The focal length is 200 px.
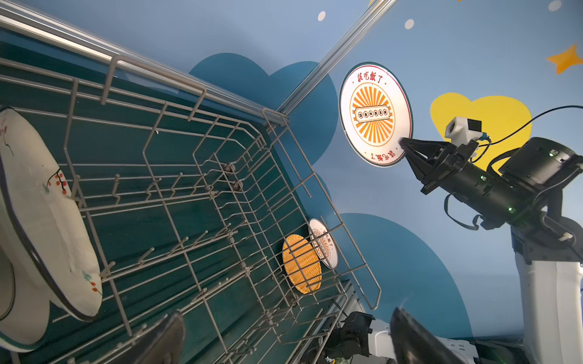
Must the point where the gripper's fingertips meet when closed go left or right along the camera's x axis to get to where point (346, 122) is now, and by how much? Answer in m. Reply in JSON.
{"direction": "right", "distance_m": 0.119}

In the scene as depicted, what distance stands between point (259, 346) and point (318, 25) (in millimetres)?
817

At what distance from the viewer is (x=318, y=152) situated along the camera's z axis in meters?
0.845

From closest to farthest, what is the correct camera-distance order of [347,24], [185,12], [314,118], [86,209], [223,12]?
[86,209] → [185,12] → [223,12] → [347,24] → [314,118]

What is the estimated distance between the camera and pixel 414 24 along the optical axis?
62.6 centimetres

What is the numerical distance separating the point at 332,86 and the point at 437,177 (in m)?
0.571

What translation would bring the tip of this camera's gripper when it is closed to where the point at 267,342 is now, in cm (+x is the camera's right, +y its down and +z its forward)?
(-4.1, 23.0, 34.8)

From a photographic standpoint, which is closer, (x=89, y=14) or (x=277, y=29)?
(x=89, y=14)

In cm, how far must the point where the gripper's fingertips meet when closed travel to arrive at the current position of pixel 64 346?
32.7

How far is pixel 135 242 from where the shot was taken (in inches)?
13.60

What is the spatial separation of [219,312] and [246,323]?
0.067m

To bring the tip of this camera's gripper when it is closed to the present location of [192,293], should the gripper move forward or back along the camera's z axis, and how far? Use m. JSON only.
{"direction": "forward", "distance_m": 0.281}

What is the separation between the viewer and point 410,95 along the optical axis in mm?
655

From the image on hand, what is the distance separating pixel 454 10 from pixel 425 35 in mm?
74

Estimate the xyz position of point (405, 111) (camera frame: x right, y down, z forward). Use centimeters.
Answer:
(22.2, -16.0, 38.2)

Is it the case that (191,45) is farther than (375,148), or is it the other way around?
(191,45)

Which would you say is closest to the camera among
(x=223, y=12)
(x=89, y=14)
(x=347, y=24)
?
(x=89, y=14)

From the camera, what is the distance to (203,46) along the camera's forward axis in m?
0.508

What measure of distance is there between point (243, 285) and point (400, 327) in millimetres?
425

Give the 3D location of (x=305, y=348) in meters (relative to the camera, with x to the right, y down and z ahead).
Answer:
(0.006, 0.043, 0.064)

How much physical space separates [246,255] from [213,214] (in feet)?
0.394

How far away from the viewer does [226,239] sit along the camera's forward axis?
0.479 m

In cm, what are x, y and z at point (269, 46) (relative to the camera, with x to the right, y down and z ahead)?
(-5.3, -42.9, 60.0)

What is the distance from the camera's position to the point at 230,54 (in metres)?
0.562

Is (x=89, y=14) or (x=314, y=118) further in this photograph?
(x=314, y=118)

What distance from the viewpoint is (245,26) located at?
516 millimetres

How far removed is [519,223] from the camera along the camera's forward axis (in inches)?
12.65
